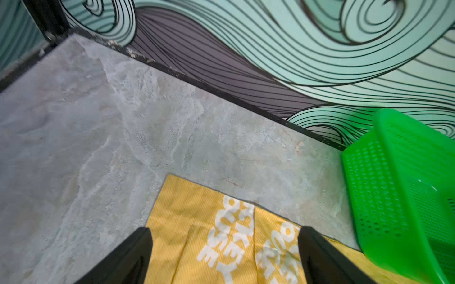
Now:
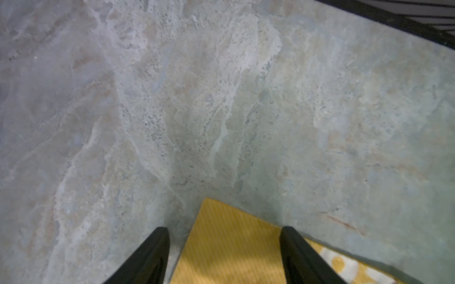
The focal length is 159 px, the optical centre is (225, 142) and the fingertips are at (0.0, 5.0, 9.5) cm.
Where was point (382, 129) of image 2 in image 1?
[246, 145]
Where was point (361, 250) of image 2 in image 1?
[240, 195]
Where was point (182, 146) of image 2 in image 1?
[156, 148]
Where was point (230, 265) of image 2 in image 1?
[181, 205]
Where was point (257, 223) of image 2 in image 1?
[194, 184]
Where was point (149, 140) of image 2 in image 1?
[139, 145]
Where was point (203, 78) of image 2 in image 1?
[168, 120]
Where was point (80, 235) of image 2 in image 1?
[92, 192]
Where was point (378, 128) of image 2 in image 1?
[244, 145]
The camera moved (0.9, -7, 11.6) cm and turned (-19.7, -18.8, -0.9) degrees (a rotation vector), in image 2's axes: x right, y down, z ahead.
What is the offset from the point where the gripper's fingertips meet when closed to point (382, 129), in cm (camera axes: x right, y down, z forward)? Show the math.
Match in image 1: (246, 145)
Lens distortion: small
With the camera's turn undone = (246, 145) rotated by (19.7, 18.8, 0.9) degrees = (308, 86)
Disparity in x = 308 - 382 = -74 px
Pixels from centre = 308 - 225 = 83 px
Depth = (focal length · move right - pixels from centre · move ahead) / disparity = (159 · 0.9 - 83 · 11.6) / (-74) = (143.1 - 962.8) / (-74) = -819.7 / (-74) = 11.1 cm
Right of the camera = (x - centre x) · depth / focal length = (382 - 225) · 11.1 / 159 = 11.0 cm
Down from the camera = (y - centre y) · depth / focal length = (129 - 142) · 11.1 / 159 = -0.9 cm
From the fingertips = (right, down, depth) - fingertips = (11.0, -0.9, 11.1) - (0.0, 5.0, 9.5) = (11.0, -5.9, 1.6) cm
Would the fingertips close on that exact spot? no
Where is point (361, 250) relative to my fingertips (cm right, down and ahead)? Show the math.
Match in image 1: (240, 195)
Lens distortion: small
With the camera's turn undone = (240, 195) rotated by (19.7, 18.8, 0.9) degrees = (294, 141)
Disparity in y = 141 - 250 = -109 px
Pixels from centre = 141 - 142 = -1 px
Depth = (focal length · move down - pixels from centre · move ahead) / disparity = (159 · (-7) - (-1) · 11.6) / (-109) = (-1113 - (-11.6)) / (-109) = -1101.4 / (-109) = 10.1 cm
Right of the camera ≈ 8.6 cm
Down from the camera ≈ 6.5 cm
From the fingertips = (right, down, depth) - fingertips = (8.6, 6.5, 10.1) - (0.0, 5.0, 9.5) = (8.6, 1.5, 0.6) cm
Would the fingertips close on that exact spot? no
